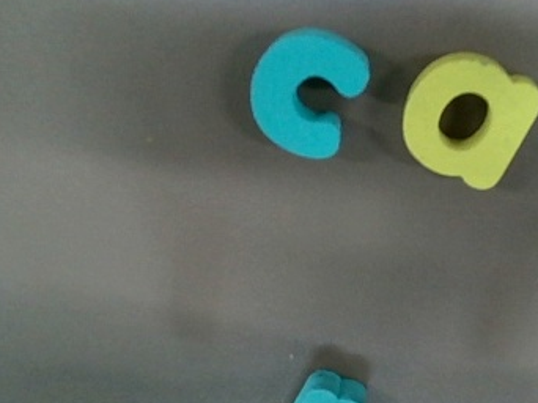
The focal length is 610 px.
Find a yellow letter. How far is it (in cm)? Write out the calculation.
Location: (480, 159)
Opposite edges: (437, 172), (495, 61)
Apparent size = sqrt((495 - 437)^2 + (172 - 61)^2) = 125 px
Physical size: about 2.4 cm
Depth = focal length * physical size / apparent size = 610 * 2.4 / 125 = 11.7 cm
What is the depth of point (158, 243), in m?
0.15
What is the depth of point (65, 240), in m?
0.15
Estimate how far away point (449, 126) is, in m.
0.13
